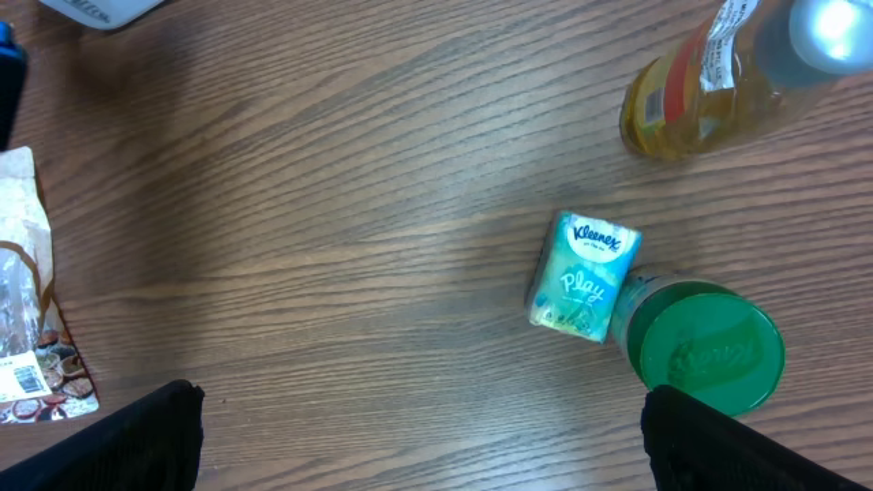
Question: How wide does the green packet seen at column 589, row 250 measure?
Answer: Just about 0.050 m.

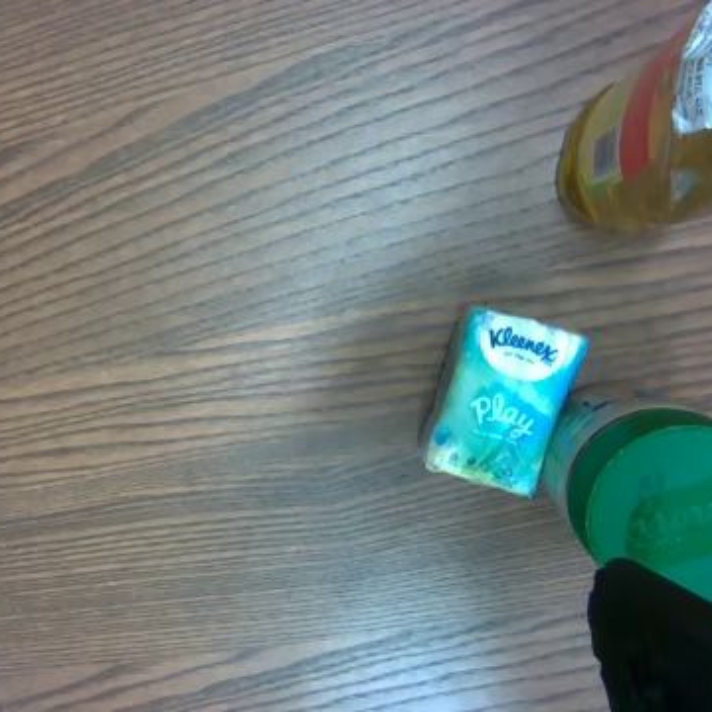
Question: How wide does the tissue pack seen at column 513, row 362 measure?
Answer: Just about 0.050 m.

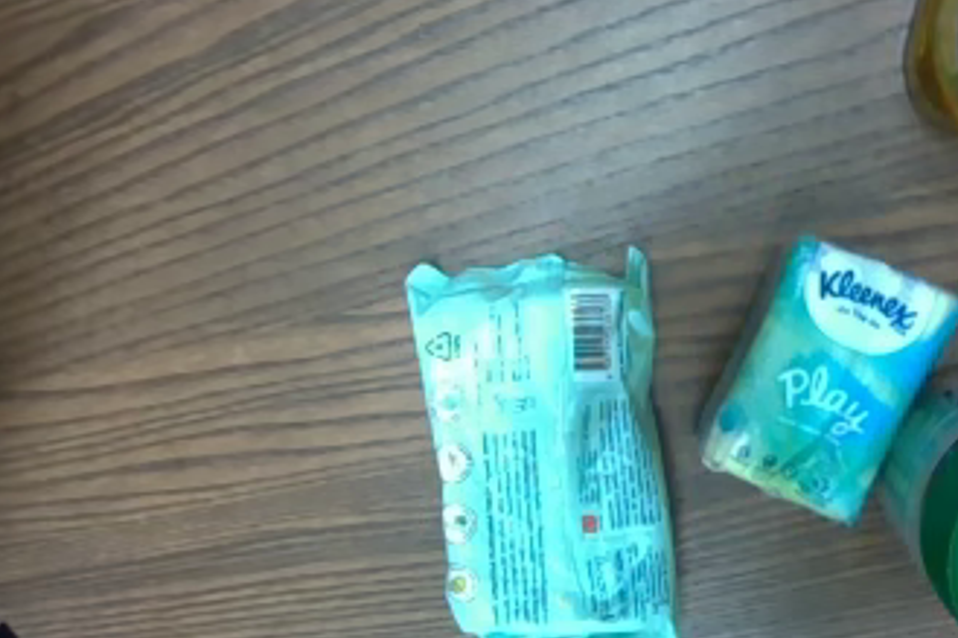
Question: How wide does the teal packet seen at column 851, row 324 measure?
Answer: Just about 0.049 m.

